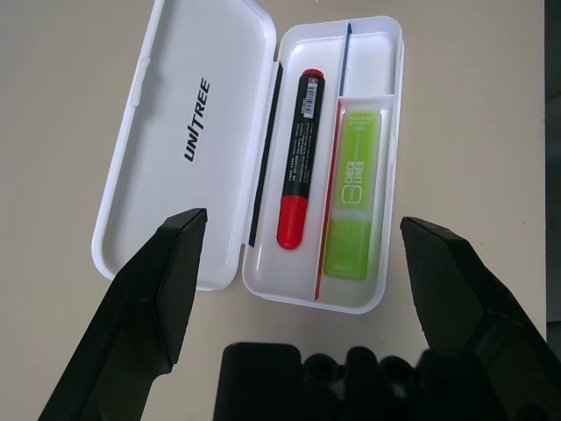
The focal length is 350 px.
Query: From this photo, how wide is the green highlighter, in millimeters? Tell me briefly.
Result: Best guess: 25 millimeters.
Query: the marker at (x=312, y=82) how wide
Report lengths in millimeters. Tell me briefly.
Result: My estimate is 17 millimeters.
Query: Sanity check: how long is the marker at (x=312, y=82) really, in millimeters? Tell me briefly.
Result: Estimated 123 millimeters.
Query: Compute the real length of the green highlighter. Report lengths in millimeters. Tell me briefly.
Result: I'd guess 106 millimeters.
Query: Depth reading at the green highlighter, in millimeters? Tell me briefly.
Result: The green highlighter sits about 204 millimeters away.
